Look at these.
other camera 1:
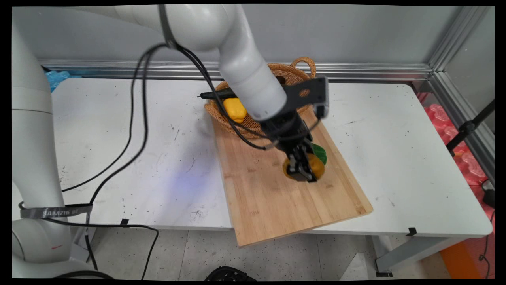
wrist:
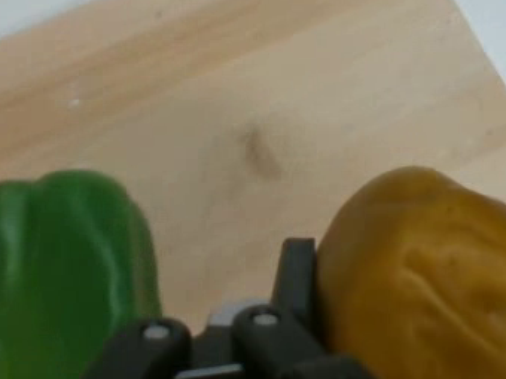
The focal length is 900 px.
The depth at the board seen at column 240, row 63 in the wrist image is 34.2 cm.
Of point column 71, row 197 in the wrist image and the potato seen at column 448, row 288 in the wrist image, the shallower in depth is the potato seen at column 448, row 288 in the wrist image.
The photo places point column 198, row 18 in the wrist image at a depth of 34.7 cm.
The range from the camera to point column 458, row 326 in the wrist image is 13.9 cm.
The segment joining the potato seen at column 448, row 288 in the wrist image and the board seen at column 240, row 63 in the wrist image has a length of 21.1 cm.
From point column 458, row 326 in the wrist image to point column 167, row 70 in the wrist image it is 22.2 cm.
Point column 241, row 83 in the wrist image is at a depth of 34.0 cm.
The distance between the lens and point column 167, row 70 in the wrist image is 34.1 cm.
